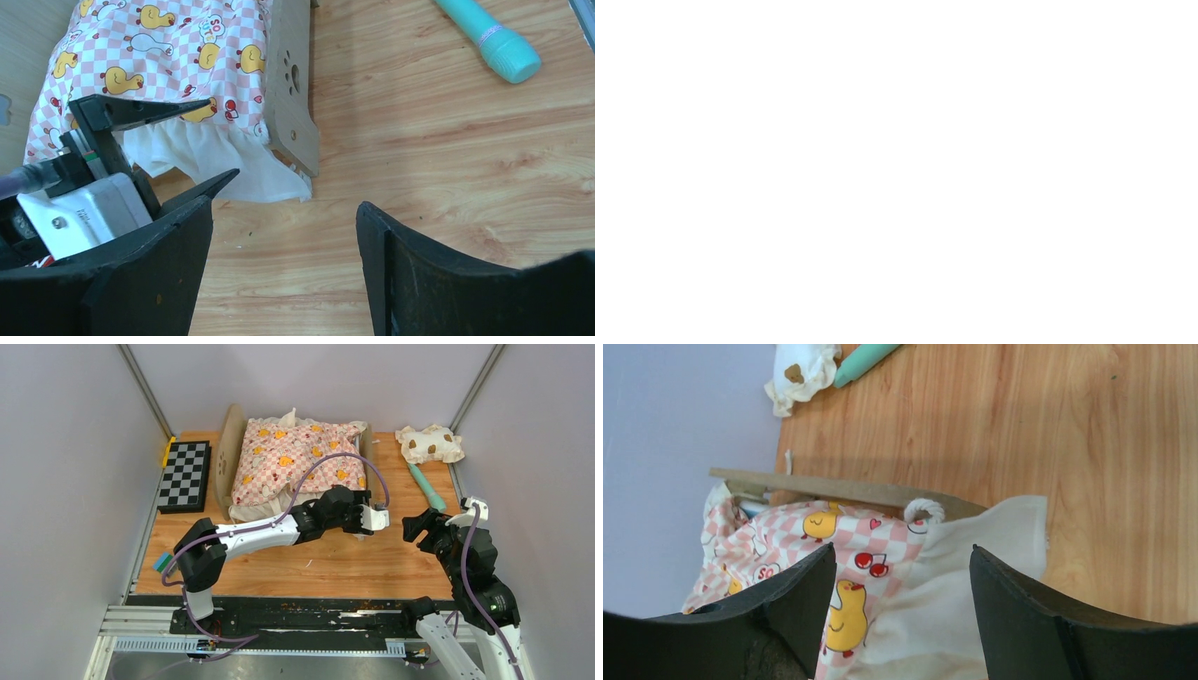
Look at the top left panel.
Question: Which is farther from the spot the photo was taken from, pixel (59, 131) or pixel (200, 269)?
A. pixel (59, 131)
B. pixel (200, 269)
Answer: A

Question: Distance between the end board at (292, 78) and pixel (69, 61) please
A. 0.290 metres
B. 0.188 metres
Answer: A

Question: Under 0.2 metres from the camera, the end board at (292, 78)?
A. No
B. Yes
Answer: A

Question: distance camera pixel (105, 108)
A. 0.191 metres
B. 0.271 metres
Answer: A

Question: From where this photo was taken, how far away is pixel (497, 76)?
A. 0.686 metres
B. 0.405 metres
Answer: B

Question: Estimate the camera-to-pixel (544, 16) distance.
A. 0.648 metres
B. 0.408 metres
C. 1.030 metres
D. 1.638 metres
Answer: B

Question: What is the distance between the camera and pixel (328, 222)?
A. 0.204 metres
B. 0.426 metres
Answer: B

